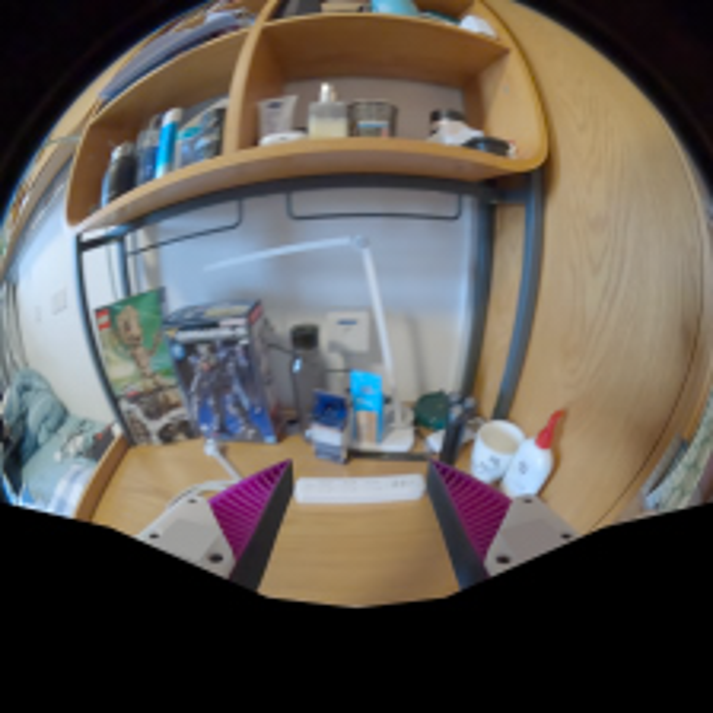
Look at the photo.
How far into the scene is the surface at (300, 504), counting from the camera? roughly 43.6 cm
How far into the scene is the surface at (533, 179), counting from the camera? roughly 30.2 cm
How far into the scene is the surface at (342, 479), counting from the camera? roughly 46.4 cm
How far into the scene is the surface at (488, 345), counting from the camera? roughly 59.4 cm
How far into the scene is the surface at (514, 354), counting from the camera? roughly 44.3 cm
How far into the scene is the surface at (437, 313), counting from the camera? roughly 63.8 cm
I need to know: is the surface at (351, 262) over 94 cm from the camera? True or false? false
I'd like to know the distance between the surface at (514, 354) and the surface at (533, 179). roughly 31.0 cm
